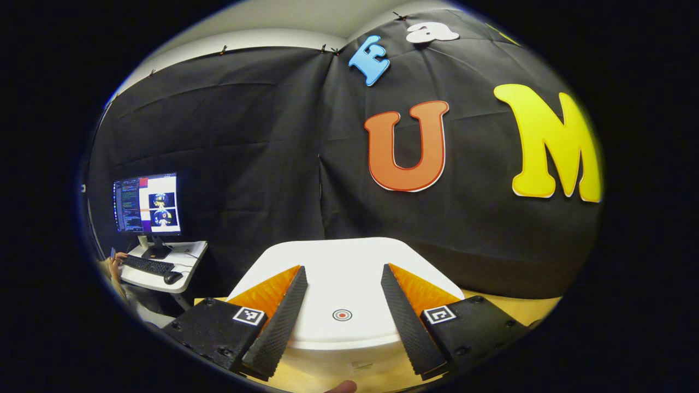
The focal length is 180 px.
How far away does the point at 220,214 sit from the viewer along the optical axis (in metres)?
0.68

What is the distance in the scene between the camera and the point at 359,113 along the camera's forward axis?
615 millimetres

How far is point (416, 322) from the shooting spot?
0.06 meters

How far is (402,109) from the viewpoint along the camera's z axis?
465 millimetres

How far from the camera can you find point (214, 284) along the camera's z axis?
0.69 meters

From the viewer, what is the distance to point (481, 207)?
1.062 ft

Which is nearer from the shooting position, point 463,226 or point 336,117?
point 463,226

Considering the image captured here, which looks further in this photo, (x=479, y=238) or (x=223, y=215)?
(x=223, y=215)

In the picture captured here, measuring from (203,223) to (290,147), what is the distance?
618 mm

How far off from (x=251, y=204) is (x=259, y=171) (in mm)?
179

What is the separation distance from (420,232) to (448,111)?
1.296 ft

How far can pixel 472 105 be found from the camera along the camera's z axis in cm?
28.9

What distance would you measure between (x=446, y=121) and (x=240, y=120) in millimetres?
812

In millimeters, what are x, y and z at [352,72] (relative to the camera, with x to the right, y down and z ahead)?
(21, -707, 615)

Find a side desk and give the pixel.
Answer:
[188,259]

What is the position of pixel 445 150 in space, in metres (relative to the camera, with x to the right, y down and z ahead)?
(0.251, -0.152, 0.383)

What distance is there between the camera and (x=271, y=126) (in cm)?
67.1

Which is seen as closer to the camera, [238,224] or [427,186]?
[427,186]

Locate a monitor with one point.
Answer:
[148,205]
